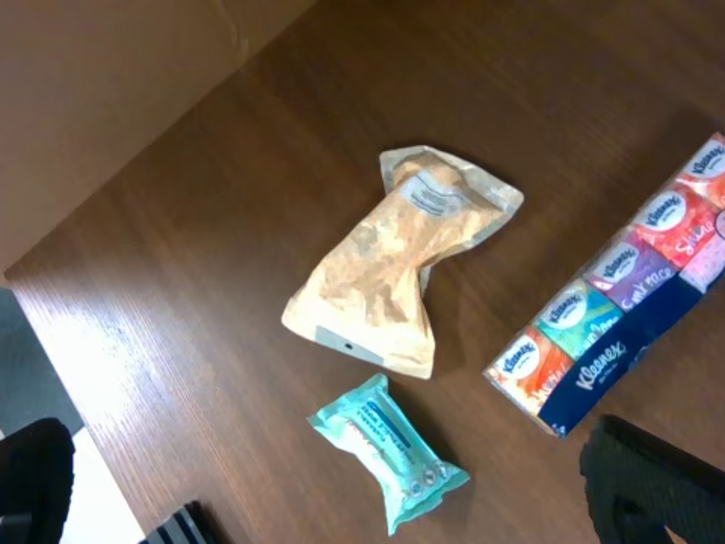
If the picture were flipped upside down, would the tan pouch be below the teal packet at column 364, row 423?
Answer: Yes
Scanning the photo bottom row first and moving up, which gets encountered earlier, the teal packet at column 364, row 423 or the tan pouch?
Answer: The teal packet
